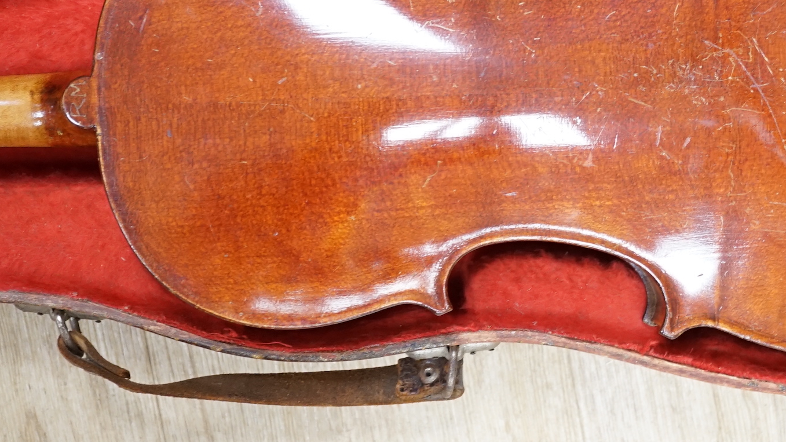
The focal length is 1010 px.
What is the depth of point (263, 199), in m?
0.364
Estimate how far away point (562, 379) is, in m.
0.468
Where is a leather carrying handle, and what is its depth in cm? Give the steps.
Location: (289, 383)
Opposite edges: (66, 360), (461, 387)
Size in the image = sqrt((461 - 66)^2 + (387 - 360)^2) = 396 px
Actual size ≈ 15.6 cm
Distance from the camera = focal length * actual size / size in the image = 1010 * 15.6 / 396 = 39.8 cm
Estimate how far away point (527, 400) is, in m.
0.468
